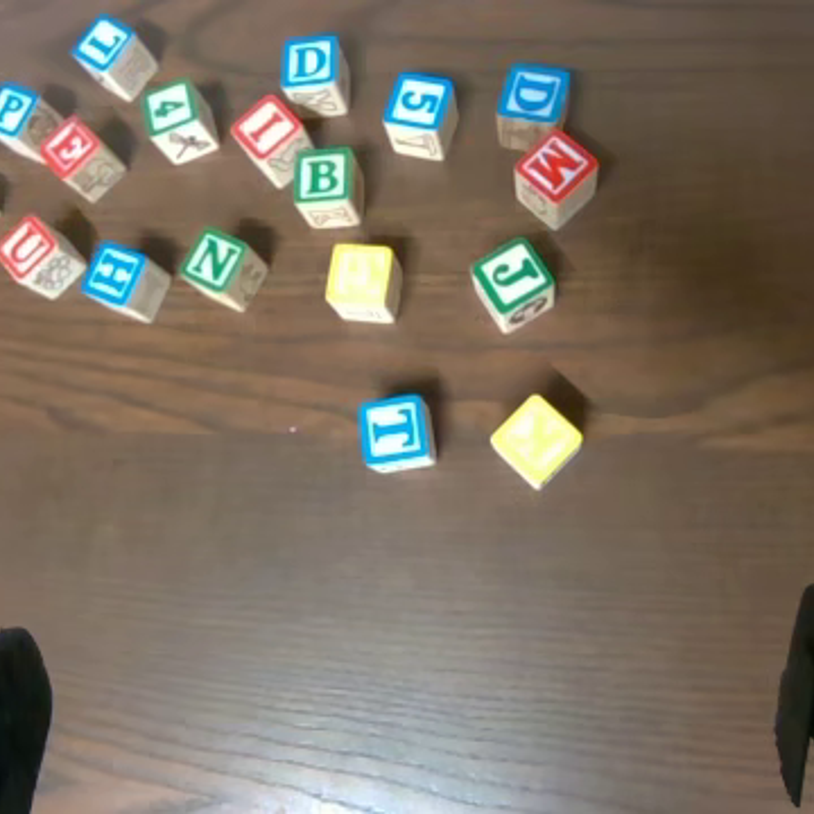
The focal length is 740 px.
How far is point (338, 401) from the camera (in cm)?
38.2
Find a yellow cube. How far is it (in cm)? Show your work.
Pixel: (365, 279)
Edges: (362, 245), (362, 319)
Size in pixels = 319 - 245 = 74 px
Real size ≈ 3.7 cm
Distance from the camera = focal length · real size / size in pixels = 740 · 3.7 / 74 = 37.0 cm
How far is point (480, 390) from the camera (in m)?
0.369
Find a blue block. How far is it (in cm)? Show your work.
Pixel: (394, 421)
Edges: (391, 399), (401, 469)
Size in pixels = √((401 - 391)² + (469 - 399)²) = 71 px
Real size ≈ 3.3 cm
Distance from the camera = focal length · real size / size in pixels = 740 · 3.3 / 71 = 34.4 cm
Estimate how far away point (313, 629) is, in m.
0.360
